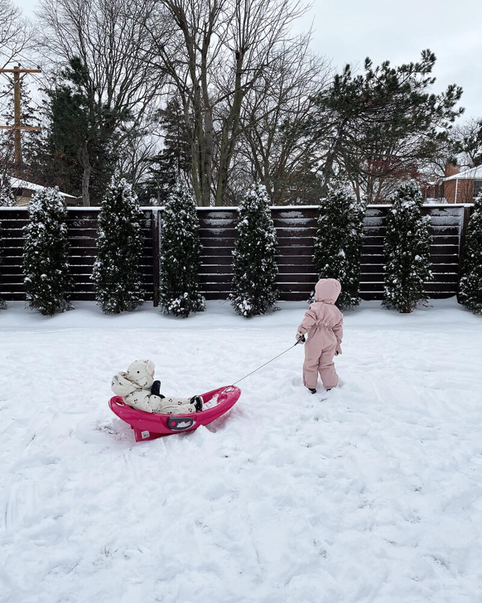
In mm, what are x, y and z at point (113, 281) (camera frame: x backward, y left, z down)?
(-8047, 2559, -393)

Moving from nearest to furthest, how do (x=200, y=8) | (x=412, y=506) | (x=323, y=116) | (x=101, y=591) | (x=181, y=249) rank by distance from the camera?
(x=101, y=591), (x=412, y=506), (x=181, y=249), (x=200, y=8), (x=323, y=116)

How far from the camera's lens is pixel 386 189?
25094 mm

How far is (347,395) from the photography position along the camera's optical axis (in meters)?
4.18

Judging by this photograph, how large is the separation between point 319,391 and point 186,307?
170 inches

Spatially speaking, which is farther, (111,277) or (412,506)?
(111,277)

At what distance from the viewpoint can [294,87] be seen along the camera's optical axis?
51.6ft

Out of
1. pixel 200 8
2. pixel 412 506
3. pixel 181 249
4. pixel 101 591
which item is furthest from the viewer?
pixel 200 8

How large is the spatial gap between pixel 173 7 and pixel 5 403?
45.6 feet

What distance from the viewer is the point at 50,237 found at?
26.1 feet

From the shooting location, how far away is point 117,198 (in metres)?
7.98

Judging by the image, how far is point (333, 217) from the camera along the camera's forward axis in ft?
26.0

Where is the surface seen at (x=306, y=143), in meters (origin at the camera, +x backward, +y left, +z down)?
(-16.28, -2.68, -6.40)

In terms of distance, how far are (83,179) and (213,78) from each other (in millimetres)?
9104

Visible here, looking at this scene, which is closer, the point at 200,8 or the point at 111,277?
the point at 111,277

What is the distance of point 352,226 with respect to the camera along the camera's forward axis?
315 inches

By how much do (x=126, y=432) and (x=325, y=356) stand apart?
214cm

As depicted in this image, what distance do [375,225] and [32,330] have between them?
23.2ft

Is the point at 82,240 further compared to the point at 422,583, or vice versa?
the point at 82,240

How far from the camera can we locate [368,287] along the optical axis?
8.62 metres

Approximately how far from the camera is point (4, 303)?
864 cm

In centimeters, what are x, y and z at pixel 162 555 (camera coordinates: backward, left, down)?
(-223, 44, 141)

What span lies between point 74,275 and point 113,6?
17.0m
